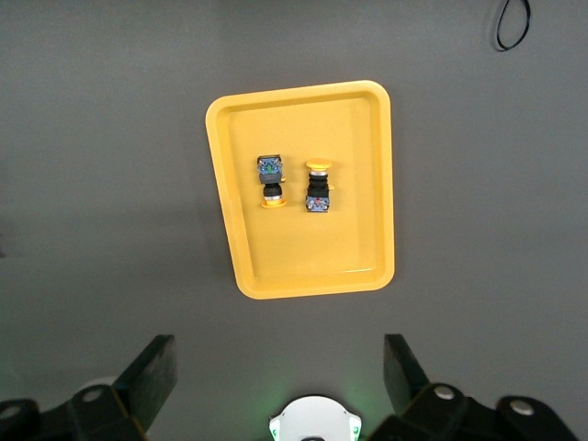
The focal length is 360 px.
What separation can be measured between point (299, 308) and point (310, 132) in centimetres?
31.2

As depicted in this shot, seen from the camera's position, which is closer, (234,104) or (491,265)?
(234,104)

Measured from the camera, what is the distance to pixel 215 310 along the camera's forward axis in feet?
2.159

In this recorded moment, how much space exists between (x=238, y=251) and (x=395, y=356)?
480 millimetres

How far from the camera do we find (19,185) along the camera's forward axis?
1.938 ft

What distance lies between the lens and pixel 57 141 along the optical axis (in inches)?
22.17

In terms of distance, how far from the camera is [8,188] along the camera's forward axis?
594 mm

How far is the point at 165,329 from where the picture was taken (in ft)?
2.220

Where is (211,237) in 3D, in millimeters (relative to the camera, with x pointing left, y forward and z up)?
(145, 609, -27)

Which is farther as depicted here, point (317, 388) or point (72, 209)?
point (317, 388)

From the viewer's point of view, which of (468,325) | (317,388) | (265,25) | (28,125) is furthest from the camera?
(317,388)

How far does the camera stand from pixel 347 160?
0.553 metres

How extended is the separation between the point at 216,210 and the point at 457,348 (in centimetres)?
51.1

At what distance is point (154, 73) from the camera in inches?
20.58

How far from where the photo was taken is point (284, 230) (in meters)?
0.597

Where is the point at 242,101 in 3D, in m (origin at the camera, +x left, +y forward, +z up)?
(0.077, 0.504, 0.171)

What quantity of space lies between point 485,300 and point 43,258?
796 mm

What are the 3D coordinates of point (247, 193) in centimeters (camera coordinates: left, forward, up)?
(7.9, 57.8, 4.6)

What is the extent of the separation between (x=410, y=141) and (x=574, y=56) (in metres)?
0.244

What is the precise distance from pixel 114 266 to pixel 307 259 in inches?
13.66

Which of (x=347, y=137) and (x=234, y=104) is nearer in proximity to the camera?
(x=234, y=104)

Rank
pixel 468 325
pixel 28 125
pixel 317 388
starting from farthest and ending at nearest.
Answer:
1. pixel 317 388
2. pixel 468 325
3. pixel 28 125

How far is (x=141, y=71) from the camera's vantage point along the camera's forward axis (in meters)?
0.523
